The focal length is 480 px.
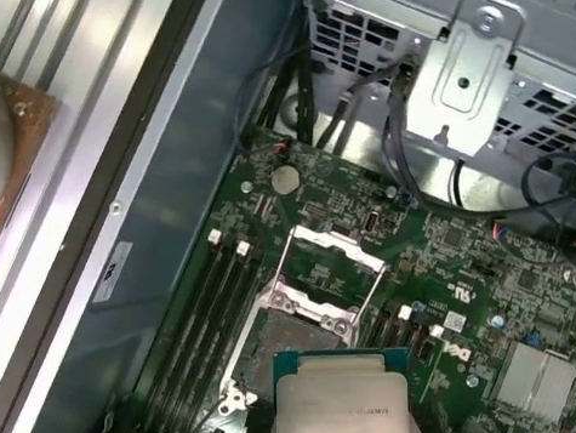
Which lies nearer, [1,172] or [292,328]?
[292,328]

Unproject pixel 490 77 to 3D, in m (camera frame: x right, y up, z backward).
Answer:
(0.109, 0.075, -0.256)

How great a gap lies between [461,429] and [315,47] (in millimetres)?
273

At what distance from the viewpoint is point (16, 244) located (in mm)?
369

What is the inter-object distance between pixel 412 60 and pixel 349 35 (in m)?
0.043

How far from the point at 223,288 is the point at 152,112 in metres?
0.165

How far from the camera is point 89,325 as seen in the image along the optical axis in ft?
0.736

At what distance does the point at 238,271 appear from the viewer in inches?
13.05

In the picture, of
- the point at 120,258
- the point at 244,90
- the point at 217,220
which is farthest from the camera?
the point at 217,220

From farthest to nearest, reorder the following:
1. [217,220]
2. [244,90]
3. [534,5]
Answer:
1. [217,220]
2. [244,90]
3. [534,5]

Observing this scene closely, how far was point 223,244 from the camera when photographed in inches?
12.69

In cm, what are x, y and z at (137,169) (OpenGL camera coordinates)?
(-5.8, 1.8, -19.1)

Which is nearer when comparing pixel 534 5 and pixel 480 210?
pixel 534 5

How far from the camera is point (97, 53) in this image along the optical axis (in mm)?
380

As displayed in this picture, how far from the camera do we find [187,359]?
0.328m

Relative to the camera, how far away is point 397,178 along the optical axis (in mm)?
342

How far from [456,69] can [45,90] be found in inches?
11.89

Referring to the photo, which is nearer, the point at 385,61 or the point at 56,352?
the point at 56,352

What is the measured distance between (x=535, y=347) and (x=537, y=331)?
1.1 centimetres

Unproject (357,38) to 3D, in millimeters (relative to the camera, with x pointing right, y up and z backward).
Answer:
(43, 110, -300)

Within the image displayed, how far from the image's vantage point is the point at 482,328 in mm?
319

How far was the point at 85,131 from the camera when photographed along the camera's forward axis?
37.5 cm

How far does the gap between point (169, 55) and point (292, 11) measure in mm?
178
